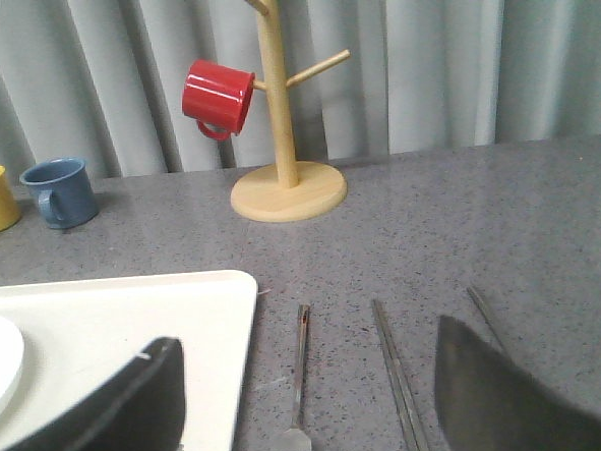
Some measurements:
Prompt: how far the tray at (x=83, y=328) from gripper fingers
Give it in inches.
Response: 15.6 inches

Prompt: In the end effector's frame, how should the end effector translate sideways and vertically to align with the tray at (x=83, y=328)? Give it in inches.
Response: Left: 8.0 inches / down: 6.6 inches

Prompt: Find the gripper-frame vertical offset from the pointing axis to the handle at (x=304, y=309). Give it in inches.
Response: Down: 5.9 inches

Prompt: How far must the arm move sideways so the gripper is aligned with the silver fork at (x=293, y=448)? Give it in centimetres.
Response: Left: 1.1 centimetres

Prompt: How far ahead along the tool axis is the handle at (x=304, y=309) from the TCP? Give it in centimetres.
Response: 29.5 centimetres

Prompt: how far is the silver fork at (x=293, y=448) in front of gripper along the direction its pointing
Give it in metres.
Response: 0.163 metres

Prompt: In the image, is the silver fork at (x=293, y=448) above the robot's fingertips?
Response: No

